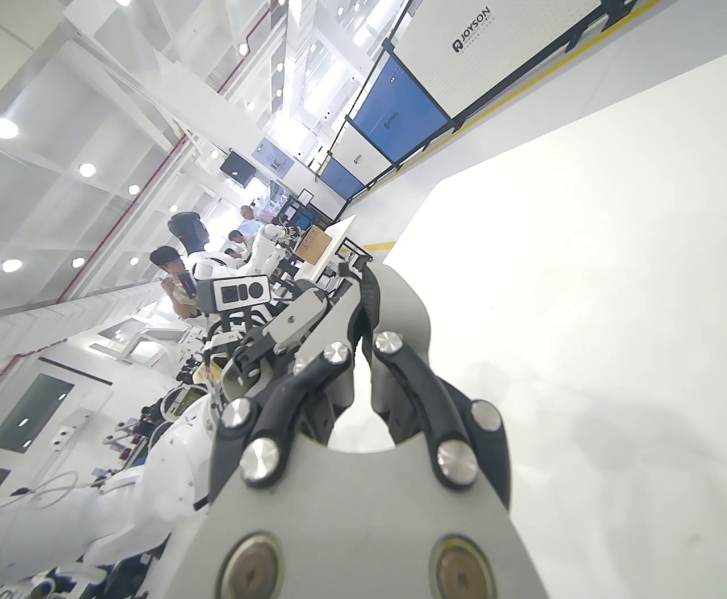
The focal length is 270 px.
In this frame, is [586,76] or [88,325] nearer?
[586,76]

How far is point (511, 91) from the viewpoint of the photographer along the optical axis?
2159mm

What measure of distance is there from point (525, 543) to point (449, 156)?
2720mm

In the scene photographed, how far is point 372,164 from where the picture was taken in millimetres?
3867

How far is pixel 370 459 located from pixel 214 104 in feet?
13.673

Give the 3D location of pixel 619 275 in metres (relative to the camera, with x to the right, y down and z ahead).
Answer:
(0.212, -0.009, 0.215)

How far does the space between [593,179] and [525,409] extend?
26.9cm

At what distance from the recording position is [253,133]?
132.74 inches

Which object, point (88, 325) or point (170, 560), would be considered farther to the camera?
point (88, 325)

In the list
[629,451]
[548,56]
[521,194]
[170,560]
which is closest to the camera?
[629,451]

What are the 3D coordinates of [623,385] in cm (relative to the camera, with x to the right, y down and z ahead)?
(17.6, 6.8, 17.5)

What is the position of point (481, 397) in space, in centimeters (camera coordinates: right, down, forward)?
(11.1, 10.9, 24.9)

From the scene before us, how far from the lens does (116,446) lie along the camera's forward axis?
11.899 ft

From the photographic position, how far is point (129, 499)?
0.353 metres

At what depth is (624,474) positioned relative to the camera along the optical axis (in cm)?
15.2

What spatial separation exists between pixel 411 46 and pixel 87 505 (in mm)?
3224

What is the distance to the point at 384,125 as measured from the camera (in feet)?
10.335

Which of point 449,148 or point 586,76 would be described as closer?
point 586,76

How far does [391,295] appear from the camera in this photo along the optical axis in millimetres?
108

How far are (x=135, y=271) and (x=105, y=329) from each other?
42.15 inches

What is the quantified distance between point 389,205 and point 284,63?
3.587 metres

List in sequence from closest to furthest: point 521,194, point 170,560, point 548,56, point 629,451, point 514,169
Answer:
point 629,451 < point 521,194 < point 514,169 < point 548,56 < point 170,560

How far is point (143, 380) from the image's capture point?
13.856 ft
